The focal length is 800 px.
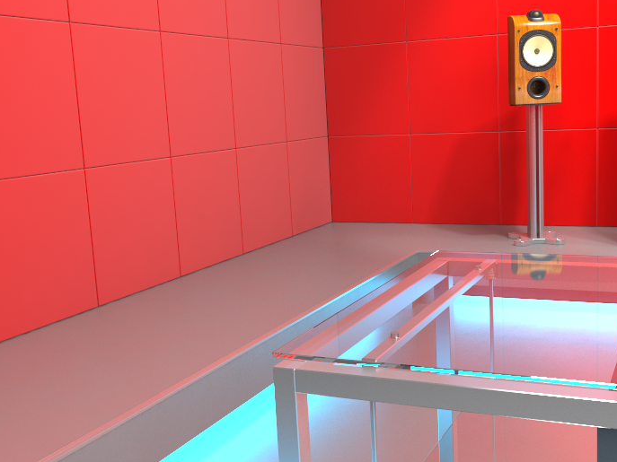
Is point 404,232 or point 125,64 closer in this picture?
point 125,64

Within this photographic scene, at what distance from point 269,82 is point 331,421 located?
2099mm

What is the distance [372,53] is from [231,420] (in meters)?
2.57

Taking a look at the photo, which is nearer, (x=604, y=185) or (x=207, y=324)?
(x=207, y=324)

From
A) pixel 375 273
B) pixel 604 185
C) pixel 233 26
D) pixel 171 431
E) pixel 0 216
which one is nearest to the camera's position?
pixel 171 431

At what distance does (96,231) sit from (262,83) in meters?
1.36

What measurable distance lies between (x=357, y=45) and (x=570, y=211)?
1.48m

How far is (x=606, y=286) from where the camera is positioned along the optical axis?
3.22 ft

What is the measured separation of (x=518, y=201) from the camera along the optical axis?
4.16m

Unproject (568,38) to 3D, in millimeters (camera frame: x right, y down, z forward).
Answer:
(1302, -966, 3916)

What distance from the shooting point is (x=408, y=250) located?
365 cm

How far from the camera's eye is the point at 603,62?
3861mm

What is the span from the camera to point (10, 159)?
2553 millimetres

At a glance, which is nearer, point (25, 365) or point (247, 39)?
point (25, 365)

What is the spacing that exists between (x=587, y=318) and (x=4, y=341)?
2.12m

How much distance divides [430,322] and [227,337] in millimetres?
1618

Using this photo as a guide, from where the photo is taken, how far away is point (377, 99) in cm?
443

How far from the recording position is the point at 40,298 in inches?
105

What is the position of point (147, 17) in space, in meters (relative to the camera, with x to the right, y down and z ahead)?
(-0.62, -0.83, 3.14)

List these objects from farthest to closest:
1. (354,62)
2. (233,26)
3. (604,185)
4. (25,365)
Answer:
(354,62)
(604,185)
(233,26)
(25,365)

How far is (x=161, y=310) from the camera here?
281 cm

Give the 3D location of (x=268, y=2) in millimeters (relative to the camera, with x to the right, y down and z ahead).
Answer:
(-194, -1135, 3969)

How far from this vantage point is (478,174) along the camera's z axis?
4.24 meters
